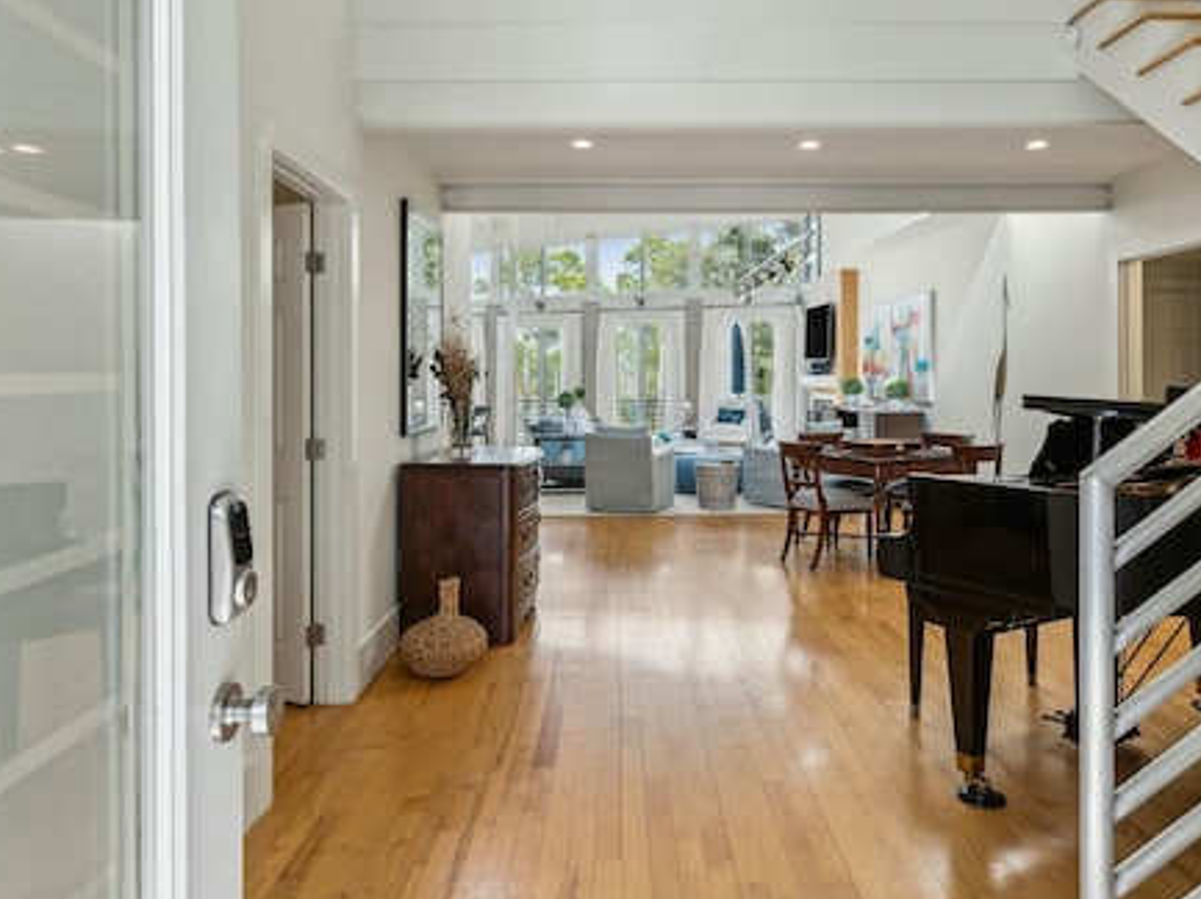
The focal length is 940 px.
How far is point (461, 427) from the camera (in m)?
4.852
